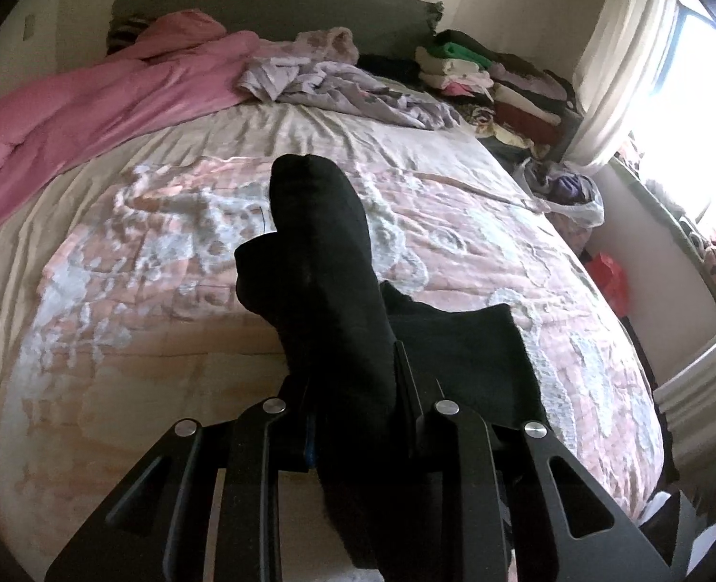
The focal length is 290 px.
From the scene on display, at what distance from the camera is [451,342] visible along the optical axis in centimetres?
28.6

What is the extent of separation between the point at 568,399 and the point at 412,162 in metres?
0.556

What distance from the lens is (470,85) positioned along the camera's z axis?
1.172m

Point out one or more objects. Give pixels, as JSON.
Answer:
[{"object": "pink blanket", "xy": [98, 102]}]

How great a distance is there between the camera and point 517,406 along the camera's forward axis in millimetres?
246

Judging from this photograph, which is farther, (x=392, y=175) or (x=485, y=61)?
(x=485, y=61)

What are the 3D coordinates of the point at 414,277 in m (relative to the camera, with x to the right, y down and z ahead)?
(0.069, -0.016, 0.356)

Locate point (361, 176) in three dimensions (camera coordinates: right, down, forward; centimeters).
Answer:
(0.6, -19.7, 48.2)

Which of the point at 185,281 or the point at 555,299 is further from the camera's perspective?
the point at 555,299

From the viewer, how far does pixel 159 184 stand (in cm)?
34.8

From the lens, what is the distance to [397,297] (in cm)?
31.0

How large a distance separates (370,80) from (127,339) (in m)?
0.973

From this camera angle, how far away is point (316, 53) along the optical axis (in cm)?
104.2

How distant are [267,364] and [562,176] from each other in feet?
5.249

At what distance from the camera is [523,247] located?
0.486m

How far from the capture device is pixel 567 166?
4.031 ft

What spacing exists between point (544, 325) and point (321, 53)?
56.39 inches

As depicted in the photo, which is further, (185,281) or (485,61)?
(485,61)
